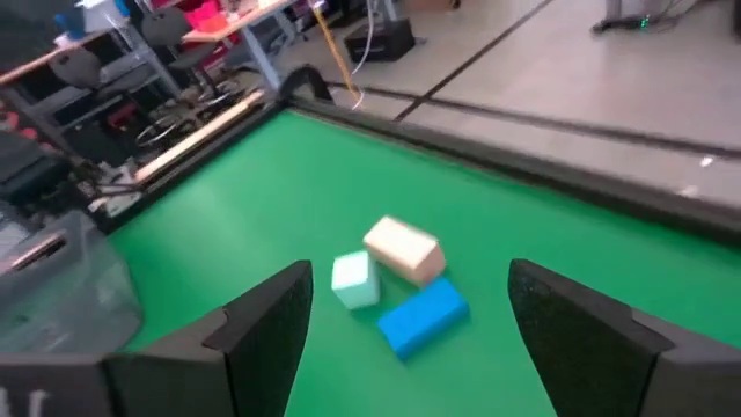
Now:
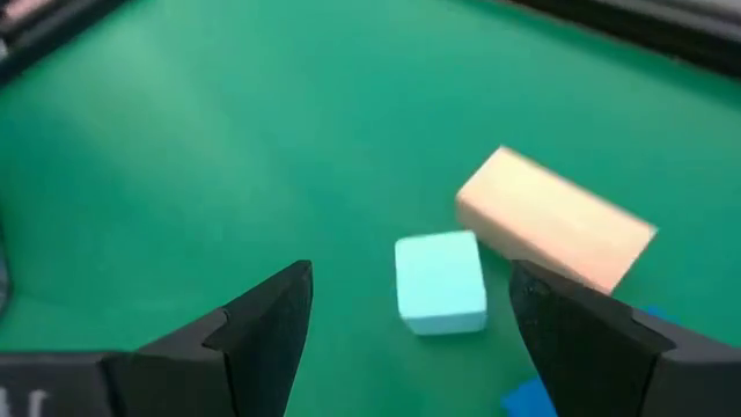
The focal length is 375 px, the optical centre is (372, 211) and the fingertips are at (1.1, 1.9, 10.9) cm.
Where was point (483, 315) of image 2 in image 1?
[376, 291]
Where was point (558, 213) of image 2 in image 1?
[402, 240]
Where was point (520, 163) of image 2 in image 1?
[391, 222]
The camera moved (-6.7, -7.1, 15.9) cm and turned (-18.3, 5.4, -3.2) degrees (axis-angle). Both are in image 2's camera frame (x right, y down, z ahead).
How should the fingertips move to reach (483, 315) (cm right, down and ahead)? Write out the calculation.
In image 1: (376, 291)
Lens distortion: small
With the camera's turn undone = (376, 291) rotated by (18.3, -5.4, 3.2) degrees = (339, 169)
Parallax in y = 169 - 315 = -146 px
Pixels from centre = 169 - 211 = -42 px
Depth = (focal length * move down - pixels from centre * move ahead) / parallax = (375 * (-7.1) - (-42) * 15.9) / (-146) = (-2662.5 - (-667.8)) / (-146) = -1994.7 / (-146) = 13.7 cm
Right of the camera = (x - centre x) * depth / focal length = (483 - 372) * 13.7 / 375 = 4.1 cm
Down from the camera = (y - centre y) * depth / focal length = (315 - 211) * 13.7 / 375 = 3.8 cm
Offset = (right, down, depth) - fingertips = (4.1, 3.8, 13.7) - (1.1, 1.9, 10.9) = (3.0, 1.9, 2.8) cm
Between the fingers? no
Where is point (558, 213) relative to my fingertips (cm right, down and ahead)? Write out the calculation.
In image 1: (402, 240)
Lens distortion: small
With the camera's turn undone = (402, 240) rotated by (18.3, -5.4, 3.2) degrees = (368, 119)
Parallax in x = 368 - 558 = -190 px
Pixels from centre = 368 - 372 = -4 px
Depth = (focal length * move right - pixels from centre * move ahead) / parallax = (375 * (-6.7) - (-4) * 15.9) / (-190) = (-2512.5 - (-63.6)) / (-190) = -2448.9 / (-190) = 12.9 cm
Right of the camera = (x - centre x) * depth / focal length = (558 - 372) * 12.9 / 375 = 6.4 cm
Down from the camera = (y - centre y) * depth / focal length = (213 - 211) * 12.9 / 375 = 0.1 cm
Offset = (right, down, depth) - fingertips = (6.4, 0.1, 12.9) - (1.1, 1.9, 10.9) = (5.3, -1.8, 2.0) cm
Between the fingers? no
